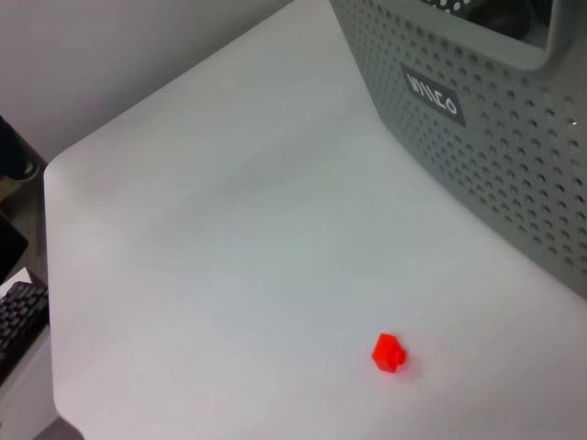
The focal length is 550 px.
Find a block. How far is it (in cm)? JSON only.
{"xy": [389, 352], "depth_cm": 30.5}
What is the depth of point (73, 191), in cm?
61.7
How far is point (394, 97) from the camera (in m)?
0.356
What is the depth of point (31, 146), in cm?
73.4
